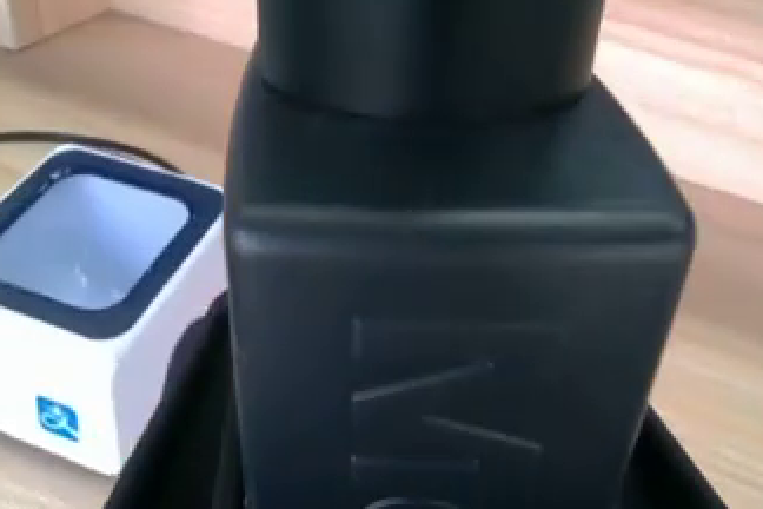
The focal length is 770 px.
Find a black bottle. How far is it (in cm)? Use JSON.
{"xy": [460, 220], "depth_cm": 5.8}
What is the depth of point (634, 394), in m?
0.07
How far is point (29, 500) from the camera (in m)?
0.28
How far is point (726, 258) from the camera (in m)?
0.45
